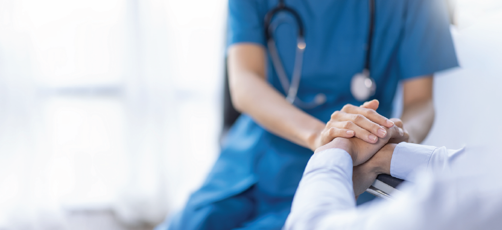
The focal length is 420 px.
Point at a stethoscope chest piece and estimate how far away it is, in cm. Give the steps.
Position in the image: (362, 86)
Edges: (362, 101), (364, 69)
Size in the image = sqrt((364 - 362)^2 + (101 - 69)^2) = 32 px
Real size: about 6.3 cm
Distance from the camera = focal length * real size / size in the image = 420 * 6.3 / 32 = 82.7 cm
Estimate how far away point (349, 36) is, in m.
0.940
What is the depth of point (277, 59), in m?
0.997
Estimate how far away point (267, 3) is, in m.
1.017
